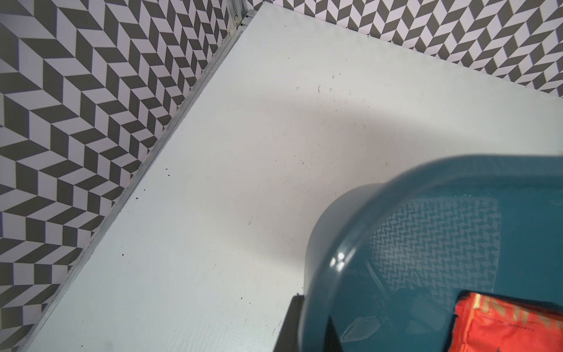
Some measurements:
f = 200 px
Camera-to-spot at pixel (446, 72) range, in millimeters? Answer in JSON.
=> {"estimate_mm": 417}
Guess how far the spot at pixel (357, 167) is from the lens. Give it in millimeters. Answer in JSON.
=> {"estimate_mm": 324}
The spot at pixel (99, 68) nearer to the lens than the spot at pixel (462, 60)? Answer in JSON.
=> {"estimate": true}
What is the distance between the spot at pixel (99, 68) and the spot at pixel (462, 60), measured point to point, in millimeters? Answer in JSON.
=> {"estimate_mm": 639}
